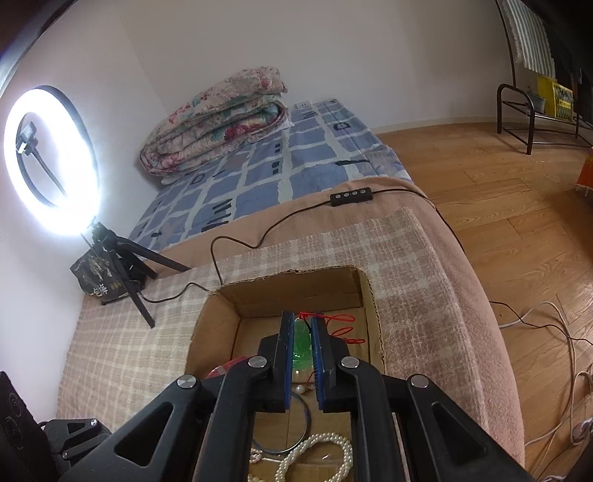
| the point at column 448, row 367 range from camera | 0.152 m. |
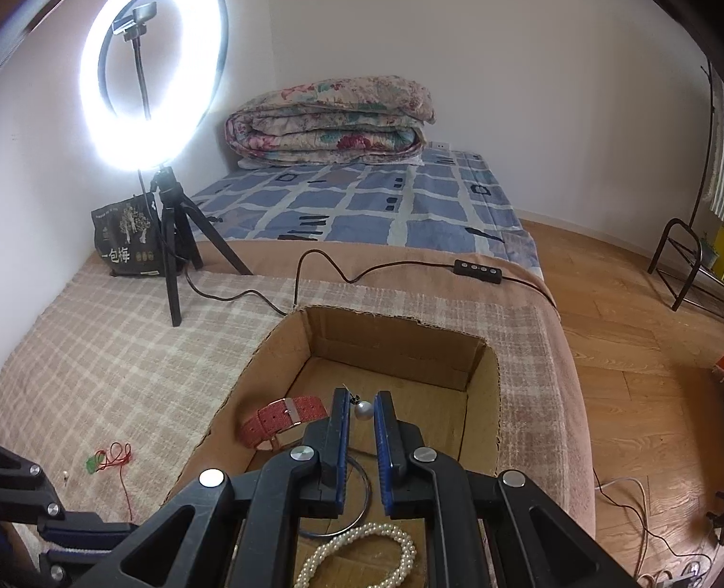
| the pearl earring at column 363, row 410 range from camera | 0.130 m. |
